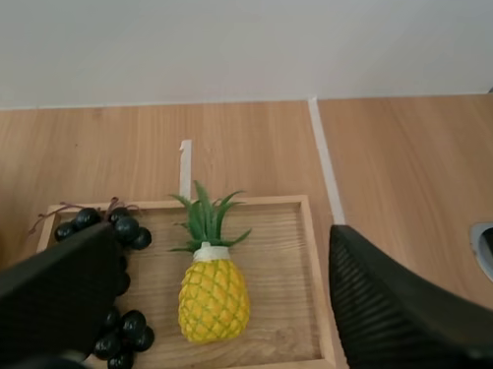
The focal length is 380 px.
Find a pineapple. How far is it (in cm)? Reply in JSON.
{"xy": [213, 312], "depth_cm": 29.1}
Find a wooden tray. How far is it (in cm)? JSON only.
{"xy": [287, 335], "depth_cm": 33.5}
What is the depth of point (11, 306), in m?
0.07
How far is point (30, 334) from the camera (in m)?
0.07
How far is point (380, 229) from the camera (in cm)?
40.6
